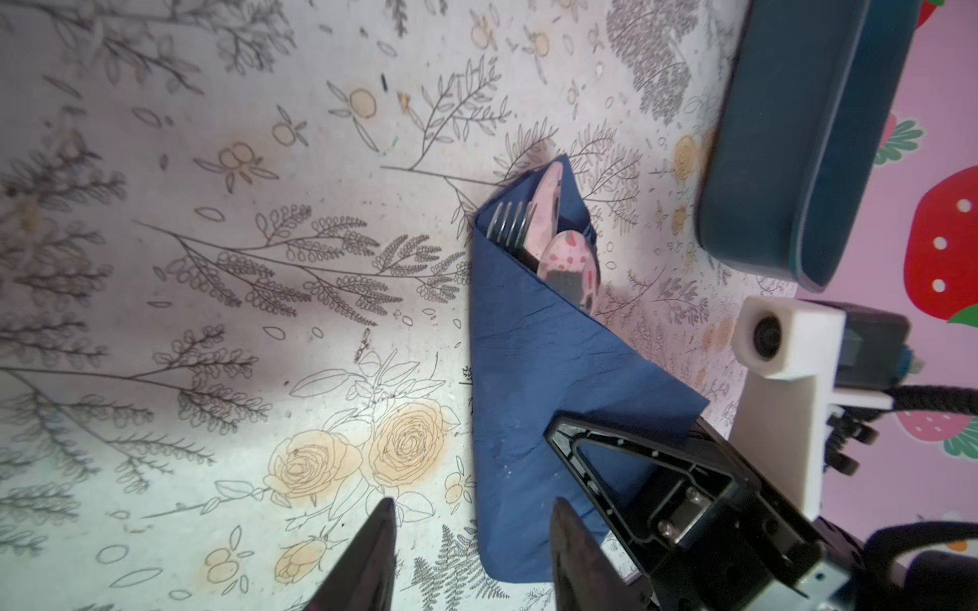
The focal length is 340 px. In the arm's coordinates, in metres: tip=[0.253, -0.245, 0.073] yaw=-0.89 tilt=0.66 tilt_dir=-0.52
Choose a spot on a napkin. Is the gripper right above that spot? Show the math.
Napkin: pixel (530, 381)
Spot straight below the gripper: (381, 419)
Error right in the picture ≈ 0.062 m
Error up in the picture ≈ 0.009 m
Picture right, in the arm's axes = (cos(yaw), sin(yaw)) = (cos(-0.89), sin(-0.89)) = (0.629, -0.777)
Picture up, in the arm's axes = (-sin(yaw), cos(yaw)) = (0.777, 0.629)
Move = error right × picture right + error up × picture up = 0.062 × (0.629, -0.777) + 0.009 × (0.777, 0.629) = (0.046, -0.043) m
Goal = tip + move = (0.253, -0.245) + (0.046, -0.043) = (0.299, -0.288) m
Distance to move = √(0.046² + (-0.043)²) = 0.063 m
Lined up (within 0.02 m)? 0.063 ≥ 0.02, so no
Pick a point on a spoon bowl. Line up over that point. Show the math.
Spoon bowl: pixel (570, 265)
Spot straight below the gripper: (381, 419)
Error right in the picture ≈ 0.084 m
Error up in the picture ≈ 0.057 m
Picture right, in the arm's axes = (cos(yaw), sin(yaw)) = (cos(-0.89), sin(-0.89)) = (0.629, -0.777)
Picture up, in the arm's axes = (-sin(yaw), cos(yaw)) = (0.777, 0.629)
Move = error right × picture right + error up × picture up = 0.084 × (0.629, -0.777) + 0.057 × (0.777, 0.629) = (0.097, -0.029) m
Goal = tip + move = (0.253, -0.245) + (0.097, -0.029) = (0.350, -0.274) m
Distance to move = √(0.097² + (-0.029)²) = 0.101 m
Already lined up (within 0.02 m)? 0.101 ≥ 0.02, so no
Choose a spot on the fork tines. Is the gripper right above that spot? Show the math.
Fork tines: pixel (510, 223)
Spot straight below the gripper: (381, 419)
Error right in the picture ≈ 0.057 m
Error up in the picture ≈ 0.075 m
Picture right, in the arm's axes = (cos(yaw), sin(yaw)) = (cos(-0.89), sin(-0.89)) = (0.629, -0.777)
Picture up, in the arm's axes = (-sin(yaw), cos(yaw)) = (0.777, 0.629)
Move = error right × picture right + error up × picture up = 0.057 × (0.629, -0.777) + 0.075 × (0.777, 0.629) = (0.094, 0.003) m
Goal = tip + move = (0.253, -0.245) + (0.094, 0.003) = (0.347, -0.242) m
Distance to move = √(0.094² + 0.003²) = 0.094 m
Lined up (within 0.02 m)? 0.094 ≥ 0.02, so no
